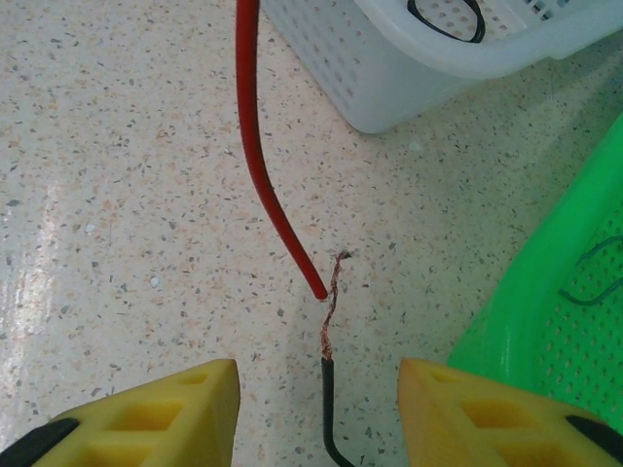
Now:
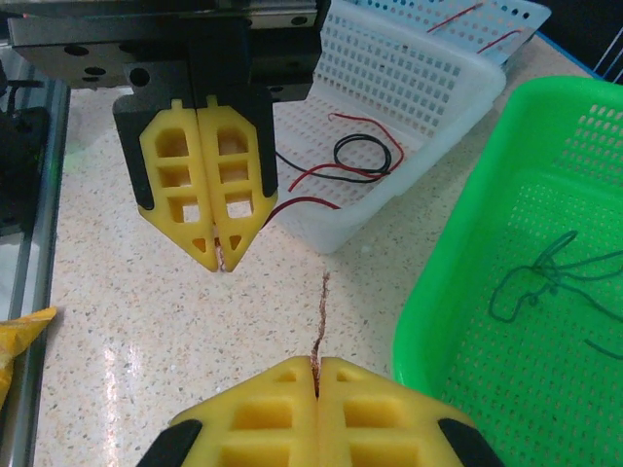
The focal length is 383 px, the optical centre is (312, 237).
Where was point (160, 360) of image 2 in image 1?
[71, 211]
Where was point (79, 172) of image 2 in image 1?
out of view
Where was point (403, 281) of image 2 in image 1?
[454, 206]
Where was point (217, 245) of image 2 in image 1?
moved
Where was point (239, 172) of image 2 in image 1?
moved
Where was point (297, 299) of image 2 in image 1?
[304, 183]
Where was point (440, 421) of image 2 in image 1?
on the gripper
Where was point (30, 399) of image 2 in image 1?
out of view
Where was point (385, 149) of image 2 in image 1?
[480, 17]
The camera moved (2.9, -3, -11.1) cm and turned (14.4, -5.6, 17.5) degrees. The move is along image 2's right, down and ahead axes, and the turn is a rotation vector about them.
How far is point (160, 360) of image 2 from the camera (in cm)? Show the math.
In image 1: (71, 211)
Lens distortion: small
With the camera's turn undone = (71, 211) rotated by (-14.4, 5.6, -17.5) degrees = (130, 373)
Shift in x = 130 - 160 = -30 px
Pixels from centre = 130 - 312 = -182 px
Depth = (focal length · move right - pixels from centre · move ahead) / shift = (383 · 2.9 - (-182) · (-11.1)) / (-30) = (1110.7 - 2020.2) / (-30) = -909.5 / (-30) = 30.3 cm
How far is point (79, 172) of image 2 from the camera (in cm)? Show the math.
In image 1: out of view, so can't triangulate
Estimated depth ≈ 42.0 cm
